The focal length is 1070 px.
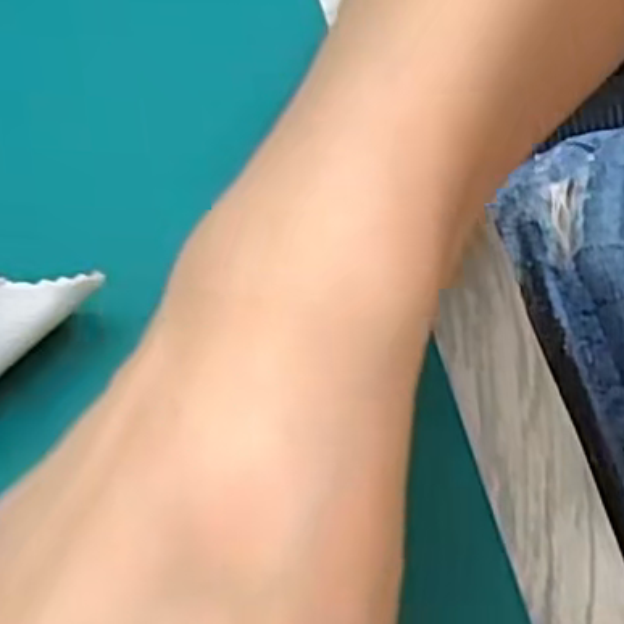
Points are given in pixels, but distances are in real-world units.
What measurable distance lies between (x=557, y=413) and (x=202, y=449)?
11.4 cm

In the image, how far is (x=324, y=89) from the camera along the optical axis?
199 millimetres

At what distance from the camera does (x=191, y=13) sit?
0.30m

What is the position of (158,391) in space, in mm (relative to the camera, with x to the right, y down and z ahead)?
(-23, 12, 164)

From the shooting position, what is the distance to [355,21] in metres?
0.21

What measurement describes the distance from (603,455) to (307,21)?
0.19 m

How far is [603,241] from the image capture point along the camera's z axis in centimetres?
39.0

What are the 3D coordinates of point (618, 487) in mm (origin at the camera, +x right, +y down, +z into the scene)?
(109, 62, 379)

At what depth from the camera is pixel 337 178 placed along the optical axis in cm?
17.0

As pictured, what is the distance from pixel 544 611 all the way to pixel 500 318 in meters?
0.07

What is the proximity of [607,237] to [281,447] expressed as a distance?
26.6 cm

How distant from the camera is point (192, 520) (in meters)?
0.15

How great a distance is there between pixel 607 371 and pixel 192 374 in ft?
0.85

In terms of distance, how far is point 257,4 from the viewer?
0.30 metres

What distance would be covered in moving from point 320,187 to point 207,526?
5.5 cm

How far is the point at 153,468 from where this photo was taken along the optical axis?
157 mm

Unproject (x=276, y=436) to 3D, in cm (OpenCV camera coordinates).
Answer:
(-0.5, 1.8, 15.5)

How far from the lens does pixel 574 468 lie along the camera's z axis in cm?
24.0
